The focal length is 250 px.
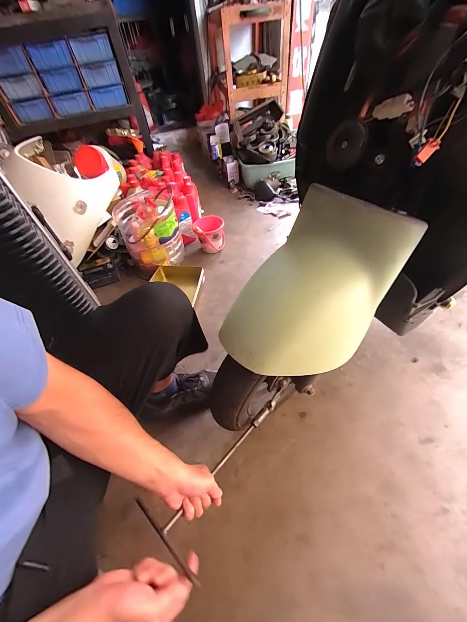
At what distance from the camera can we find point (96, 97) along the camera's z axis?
1557 mm

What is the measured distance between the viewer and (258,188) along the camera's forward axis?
5.614ft

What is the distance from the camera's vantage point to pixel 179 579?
34.6 centimetres

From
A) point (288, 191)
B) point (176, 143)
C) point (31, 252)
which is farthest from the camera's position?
point (176, 143)

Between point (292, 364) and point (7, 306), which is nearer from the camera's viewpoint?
point (7, 306)

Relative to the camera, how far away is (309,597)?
499 millimetres

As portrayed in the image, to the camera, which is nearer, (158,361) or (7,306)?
(7,306)

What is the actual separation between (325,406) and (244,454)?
0.908 ft

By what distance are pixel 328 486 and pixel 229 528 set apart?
10.22 inches

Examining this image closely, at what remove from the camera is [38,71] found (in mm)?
1374

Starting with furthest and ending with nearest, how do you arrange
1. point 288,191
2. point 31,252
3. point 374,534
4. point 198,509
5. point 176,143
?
point 176,143 → point 288,191 → point 31,252 → point 374,534 → point 198,509

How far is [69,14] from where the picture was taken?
1.185 meters

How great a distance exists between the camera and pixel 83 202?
1050 mm

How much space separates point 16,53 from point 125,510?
210.6 cm

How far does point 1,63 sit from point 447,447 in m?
2.455

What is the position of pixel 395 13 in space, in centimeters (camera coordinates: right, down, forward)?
(18.0, -33.0, 29.1)

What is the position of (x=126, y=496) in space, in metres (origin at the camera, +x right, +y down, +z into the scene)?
(-0.278, 0.480, 0.636)

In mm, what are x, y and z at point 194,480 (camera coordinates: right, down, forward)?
(-69, 293, 428)

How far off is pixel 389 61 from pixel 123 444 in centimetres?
60.0

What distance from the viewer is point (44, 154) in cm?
124.7

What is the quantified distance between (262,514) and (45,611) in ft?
1.451

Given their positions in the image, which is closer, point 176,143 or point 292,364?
point 292,364

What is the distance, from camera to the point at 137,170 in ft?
4.933
